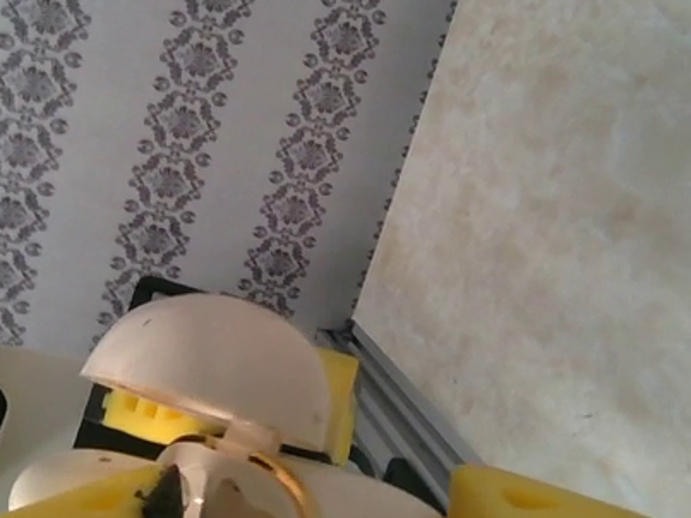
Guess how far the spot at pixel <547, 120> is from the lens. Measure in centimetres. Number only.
48.5
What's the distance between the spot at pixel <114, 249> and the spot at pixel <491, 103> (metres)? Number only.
0.374
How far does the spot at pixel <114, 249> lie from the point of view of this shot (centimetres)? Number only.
64.5
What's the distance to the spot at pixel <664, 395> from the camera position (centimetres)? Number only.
36.7
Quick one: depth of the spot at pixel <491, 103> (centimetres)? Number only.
54.6
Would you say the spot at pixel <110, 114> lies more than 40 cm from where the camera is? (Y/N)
Y
